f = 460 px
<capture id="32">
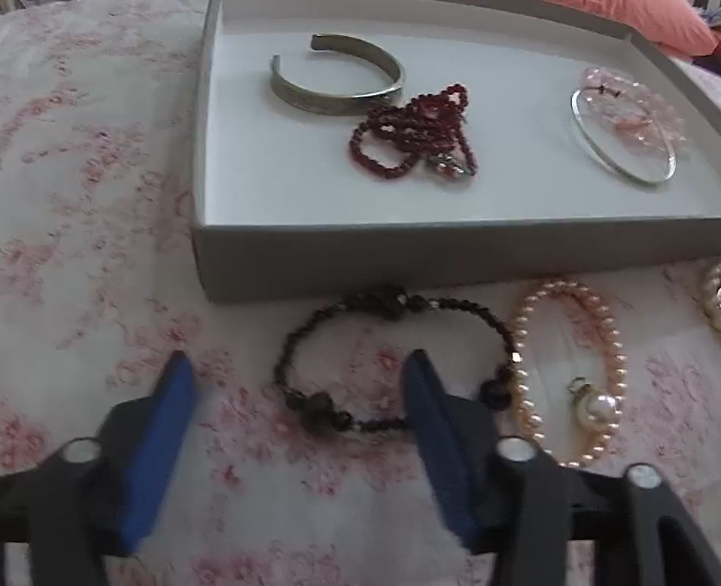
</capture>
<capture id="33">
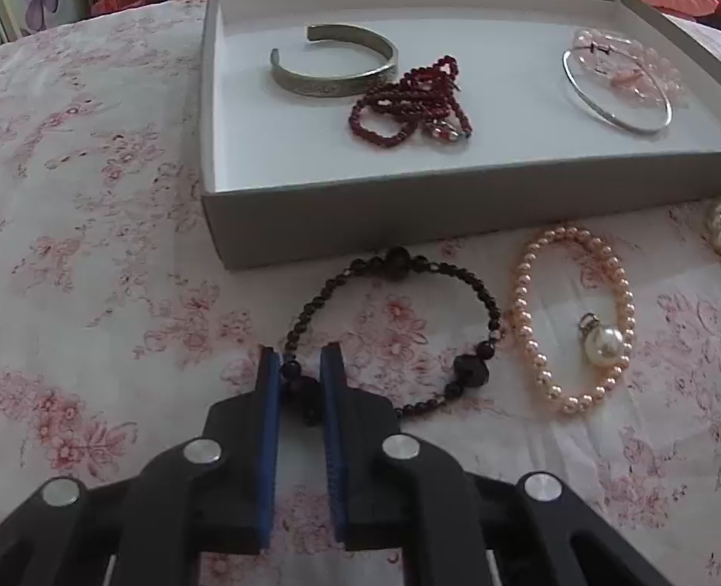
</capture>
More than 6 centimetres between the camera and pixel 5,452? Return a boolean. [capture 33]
true
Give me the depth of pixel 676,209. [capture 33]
It's roughly 17.6 centimetres from the lens.
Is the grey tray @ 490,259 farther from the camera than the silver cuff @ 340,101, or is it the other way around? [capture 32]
The silver cuff lies farther out.
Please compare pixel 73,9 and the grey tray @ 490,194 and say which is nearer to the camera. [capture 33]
I'd say the grey tray @ 490,194.
